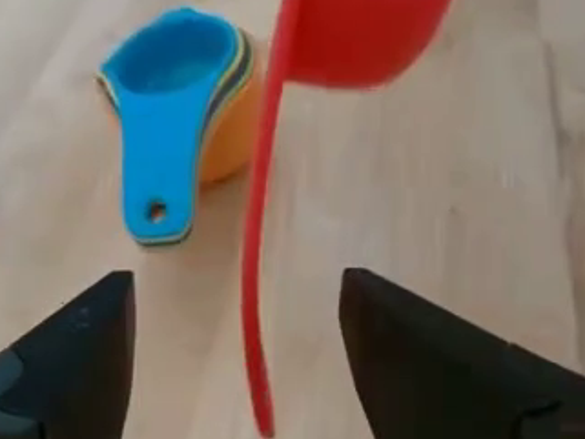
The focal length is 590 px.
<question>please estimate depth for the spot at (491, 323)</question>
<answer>It's about 255 millimeters away.</answer>
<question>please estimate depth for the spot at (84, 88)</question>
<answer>It's about 395 millimeters away.</answer>
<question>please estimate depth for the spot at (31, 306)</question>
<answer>It's about 286 millimeters away.</answer>
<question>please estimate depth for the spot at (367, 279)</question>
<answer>It's about 104 millimeters away.</answer>
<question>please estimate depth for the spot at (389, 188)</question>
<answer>It's about 305 millimeters away.</answer>
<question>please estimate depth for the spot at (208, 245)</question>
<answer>It's about 297 millimeters away.</answer>
